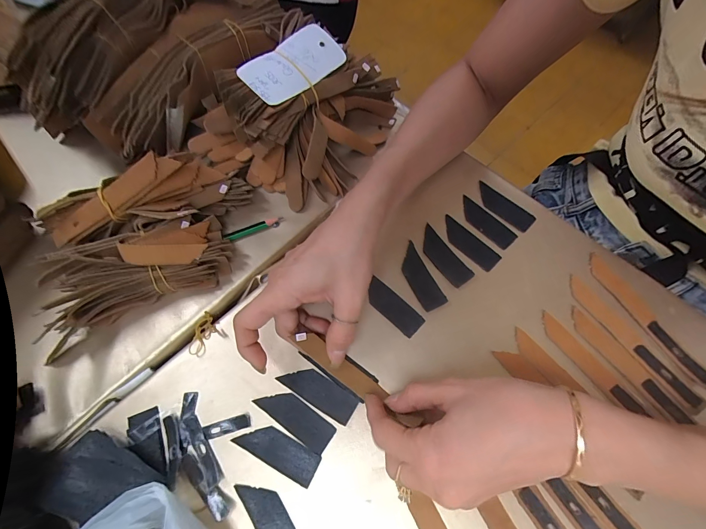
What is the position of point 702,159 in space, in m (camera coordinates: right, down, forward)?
(0.216, -0.065, 0.203)

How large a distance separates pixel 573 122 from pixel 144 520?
5.474ft

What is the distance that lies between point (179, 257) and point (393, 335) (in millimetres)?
192

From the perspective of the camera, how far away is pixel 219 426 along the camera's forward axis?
0.256 metres

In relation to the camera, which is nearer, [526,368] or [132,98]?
[526,368]

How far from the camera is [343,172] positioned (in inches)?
13.55

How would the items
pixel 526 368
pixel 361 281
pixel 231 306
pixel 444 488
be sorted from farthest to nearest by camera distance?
1. pixel 231 306
2. pixel 526 368
3. pixel 361 281
4. pixel 444 488

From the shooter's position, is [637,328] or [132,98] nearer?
[637,328]

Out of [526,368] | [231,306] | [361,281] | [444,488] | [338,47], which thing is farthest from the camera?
[338,47]

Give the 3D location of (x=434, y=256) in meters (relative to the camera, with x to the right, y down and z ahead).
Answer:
(0.077, -0.008, 0.312)

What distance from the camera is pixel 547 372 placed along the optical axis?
26.5 cm

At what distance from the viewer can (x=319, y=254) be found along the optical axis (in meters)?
0.231

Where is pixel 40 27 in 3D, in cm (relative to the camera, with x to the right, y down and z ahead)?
(-26.9, -20.4, 28.3)

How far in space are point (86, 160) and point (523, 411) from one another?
484 millimetres

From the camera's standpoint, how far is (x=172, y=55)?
34.9cm

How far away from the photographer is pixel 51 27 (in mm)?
287

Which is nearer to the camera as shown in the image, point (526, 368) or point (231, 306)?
point (526, 368)

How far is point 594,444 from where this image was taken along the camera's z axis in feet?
0.568

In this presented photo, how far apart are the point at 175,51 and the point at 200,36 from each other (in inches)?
1.23

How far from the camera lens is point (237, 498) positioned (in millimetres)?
236

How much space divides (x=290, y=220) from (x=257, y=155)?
2.91 inches

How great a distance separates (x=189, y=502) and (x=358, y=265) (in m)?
0.210

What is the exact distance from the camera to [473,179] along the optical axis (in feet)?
1.129
